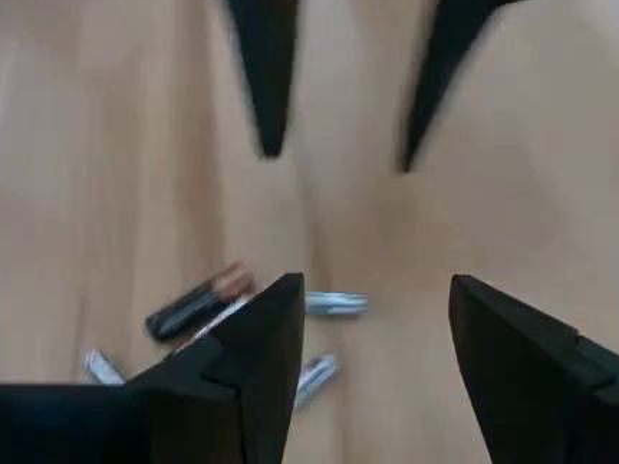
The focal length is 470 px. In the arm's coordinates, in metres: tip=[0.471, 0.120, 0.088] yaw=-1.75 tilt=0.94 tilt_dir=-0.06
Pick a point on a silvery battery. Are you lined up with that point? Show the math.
Silvery battery: at (322, 368)
Going straight down, the gripper lands at: (399, 377)
Offset right in the image: about -0.030 m
Offset up in the image: about 0.004 m
Image right, in the arm's axes = (cos(yaw), sin(yaw)) = (cos(-1.75), sin(-1.75)) = (-0.178, -0.984)
Image up, in the arm's axes = (-sin(yaw), cos(yaw)) = (0.984, -0.178)
Move = offset right * image right + offset up * image up = -0.030 * (-0.178, -0.984) + 0.004 * (0.984, -0.178) = (0.009, 0.029) m
New position = tip + move = (0.471, 0.120) + (0.009, 0.029) = (0.480, 0.149) m
Distance to move = sqrt(0.009^2 + 0.029^2) = 0.030 m
Lined up (within 0.02 m)? 0.030 >= 0.02, so no
